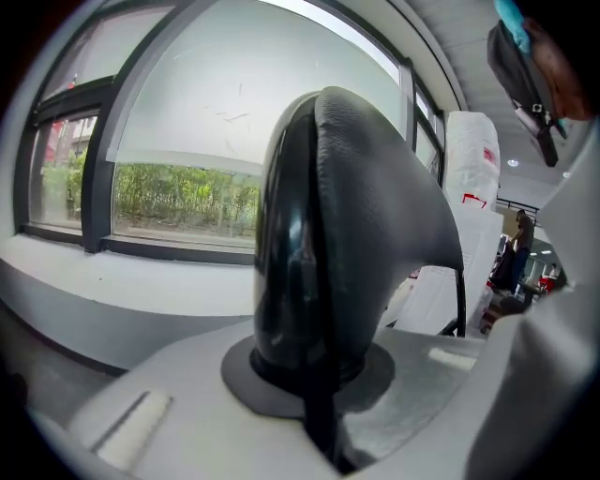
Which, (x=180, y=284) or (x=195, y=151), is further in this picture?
(x=195, y=151)

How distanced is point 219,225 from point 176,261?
0.746ft

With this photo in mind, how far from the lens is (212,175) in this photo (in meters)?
0.482

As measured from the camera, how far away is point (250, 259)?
1.890 feet

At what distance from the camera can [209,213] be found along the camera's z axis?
0.527 meters

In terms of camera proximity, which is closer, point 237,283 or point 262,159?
point 237,283

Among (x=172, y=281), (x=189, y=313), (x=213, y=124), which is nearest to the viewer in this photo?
(x=189, y=313)

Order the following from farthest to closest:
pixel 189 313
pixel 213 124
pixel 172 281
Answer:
1. pixel 213 124
2. pixel 172 281
3. pixel 189 313

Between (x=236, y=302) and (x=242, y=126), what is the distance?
64.1 cm

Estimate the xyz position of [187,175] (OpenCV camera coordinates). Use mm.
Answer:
(-448, -255, 435)

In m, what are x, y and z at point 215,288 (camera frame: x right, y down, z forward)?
(-0.258, 0.141, 0.371)

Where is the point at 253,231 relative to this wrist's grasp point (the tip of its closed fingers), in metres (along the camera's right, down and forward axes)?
(-0.232, -0.099, 0.528)

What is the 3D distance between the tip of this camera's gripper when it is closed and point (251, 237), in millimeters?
590

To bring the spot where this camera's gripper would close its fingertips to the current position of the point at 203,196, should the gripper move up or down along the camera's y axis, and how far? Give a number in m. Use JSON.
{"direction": "up", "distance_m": 0.235}

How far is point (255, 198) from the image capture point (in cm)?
59.5

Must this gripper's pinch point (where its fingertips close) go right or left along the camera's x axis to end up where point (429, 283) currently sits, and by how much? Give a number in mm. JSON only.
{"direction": "right", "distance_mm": 529}

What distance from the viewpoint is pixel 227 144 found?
0.455 m

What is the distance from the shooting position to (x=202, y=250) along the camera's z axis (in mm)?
476

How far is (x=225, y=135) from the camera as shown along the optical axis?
43.9 cm

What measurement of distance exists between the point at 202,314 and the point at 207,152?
0.553 m

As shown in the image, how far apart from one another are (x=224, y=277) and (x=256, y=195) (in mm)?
364

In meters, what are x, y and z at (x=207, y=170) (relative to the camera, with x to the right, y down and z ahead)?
(-0.371, -0.280, 0.464)

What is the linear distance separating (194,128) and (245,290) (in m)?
0.627

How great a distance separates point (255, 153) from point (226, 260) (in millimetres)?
453

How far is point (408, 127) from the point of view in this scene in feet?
2.572

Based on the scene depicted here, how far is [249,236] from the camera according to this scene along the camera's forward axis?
63.9 cm
